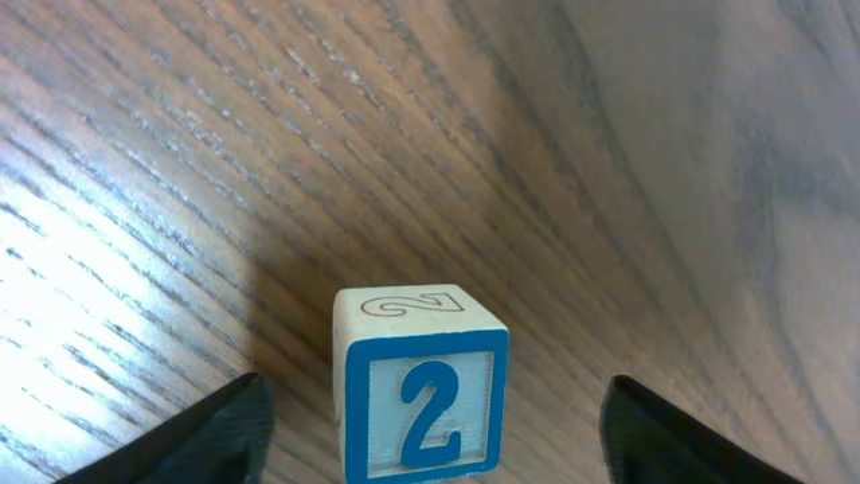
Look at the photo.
What tool-frame translation puts the tip on the block in mm? A rough figure will do. Reply in plain English.
The move is 1 mm left, 25 mm up and 11 mm back.
